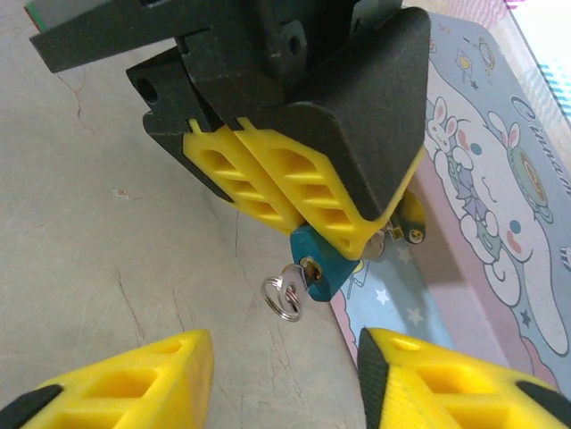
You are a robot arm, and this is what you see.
Looking down the gripper's axis, the fingertips are behind the tin @ (x=500, y=179) by 3 inches.
The side offset from the fingertips to the tin @ (x=500, y=179) works out to 4 inches right.
The camera sees the padlock @ (x=319, y=264) at a depth of 4 inches.
